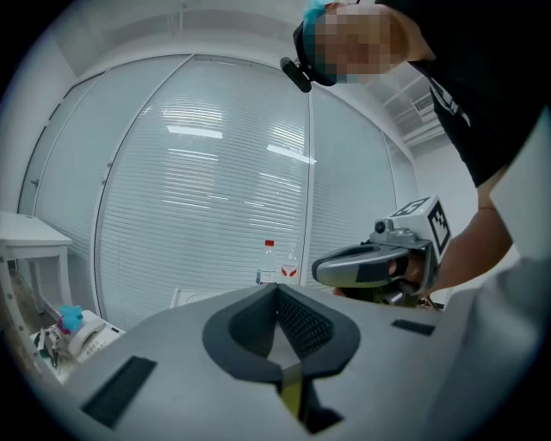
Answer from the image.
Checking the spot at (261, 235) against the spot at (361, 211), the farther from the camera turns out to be the spot at (361, 211).
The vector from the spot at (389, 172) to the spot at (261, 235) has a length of 63 inches.
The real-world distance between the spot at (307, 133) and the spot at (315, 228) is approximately 26 inches.
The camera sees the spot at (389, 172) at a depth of 46 inches.
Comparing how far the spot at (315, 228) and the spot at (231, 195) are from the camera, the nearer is the spot at (231, 195).
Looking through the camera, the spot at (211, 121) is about 23 inches away.
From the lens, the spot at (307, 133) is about 31 inches away.
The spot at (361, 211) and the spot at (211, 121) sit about 46 inches from each other.
